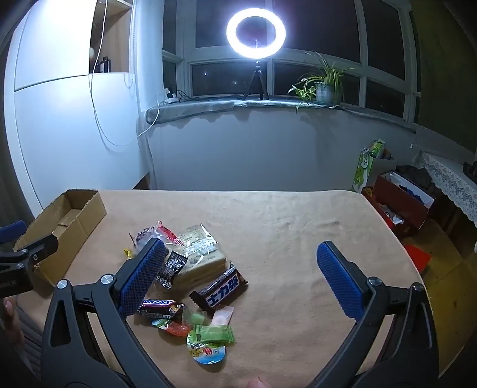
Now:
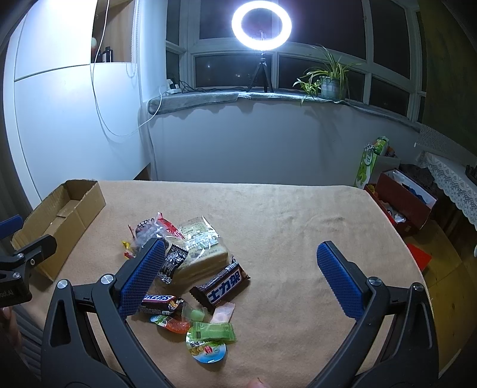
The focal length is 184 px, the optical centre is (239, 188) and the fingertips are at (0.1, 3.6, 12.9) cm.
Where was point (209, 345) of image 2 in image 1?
[209, 346]
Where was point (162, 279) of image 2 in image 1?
[163, 284]
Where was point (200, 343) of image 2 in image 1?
[200, 345]
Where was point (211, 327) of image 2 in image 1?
[211, 329]
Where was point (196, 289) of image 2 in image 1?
[195, 294]
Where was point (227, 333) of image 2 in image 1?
[226, 335]
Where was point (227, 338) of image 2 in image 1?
[226, 339]
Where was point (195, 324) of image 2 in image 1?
[195, 327]
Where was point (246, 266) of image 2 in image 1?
[244, 270]
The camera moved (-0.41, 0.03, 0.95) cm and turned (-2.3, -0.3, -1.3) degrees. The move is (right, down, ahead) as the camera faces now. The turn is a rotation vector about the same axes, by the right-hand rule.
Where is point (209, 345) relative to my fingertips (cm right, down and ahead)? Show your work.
Same point in image 1: (209, 346)
Lens distortion: too large to triangulate
Depth ~ 13.8 cm
Right of the camera ~ -3.1 cm
Down from the camera ~ 16.4 cm
Offset = (right, down, depth) - fingertips = (-3.1, 16.4, 13.8) - (0.1, 3.6, 12.9) = (-3.2, 12.8, 0.9) cm
Would closing now pinch that exact spot? no
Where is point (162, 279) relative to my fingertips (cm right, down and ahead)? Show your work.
Same point in image 1: (163, 284)
Lens distortion: too large to triangulate
Depth ~ 19.4 cm
Right of the camera ~ -9.6 cm
Down from the camera ~ 11.4 cm
Offset = (right, down, depth) - fingertips = (-9.6, 11.4, 19.4) - (0.1, 3.6, 12.9) = (-9.7, 7.8, 6.5) cm
Would closing now pinch that exact spot? no
